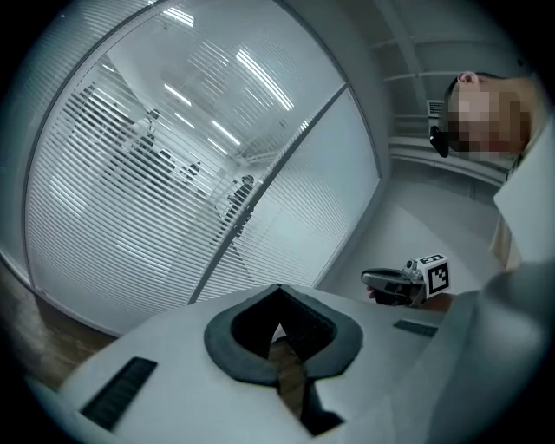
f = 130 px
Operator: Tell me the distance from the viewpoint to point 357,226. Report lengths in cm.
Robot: Roughly 131.9 cm from the viewpoint.
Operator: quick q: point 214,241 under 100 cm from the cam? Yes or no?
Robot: Yes
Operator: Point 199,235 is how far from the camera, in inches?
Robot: Close to 22.4 in.
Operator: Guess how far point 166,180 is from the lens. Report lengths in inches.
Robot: The depth is 16.8 in.
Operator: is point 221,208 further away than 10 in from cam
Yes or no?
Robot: Yes
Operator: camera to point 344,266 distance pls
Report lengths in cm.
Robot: I'd estimate 133.3 cm.
